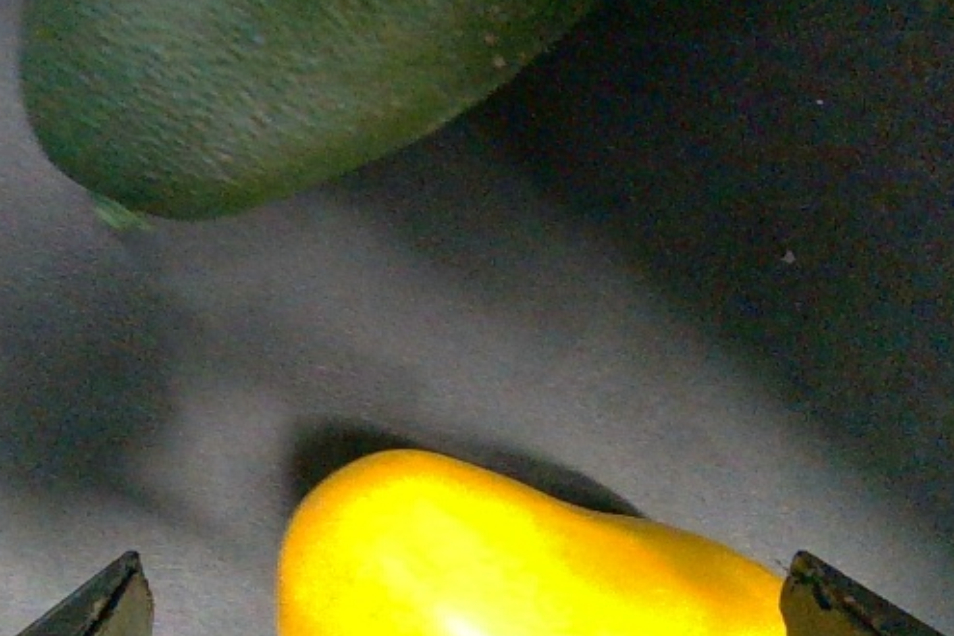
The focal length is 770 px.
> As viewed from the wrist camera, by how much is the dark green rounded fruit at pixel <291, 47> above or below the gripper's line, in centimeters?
6.2 cm up.
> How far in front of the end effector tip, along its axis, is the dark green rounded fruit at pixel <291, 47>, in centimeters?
The dark green rounded fruit at pixel <291, 47>: 1.0 cm.
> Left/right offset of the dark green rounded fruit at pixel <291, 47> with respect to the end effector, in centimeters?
Best guess: 1.8 cm to the left.
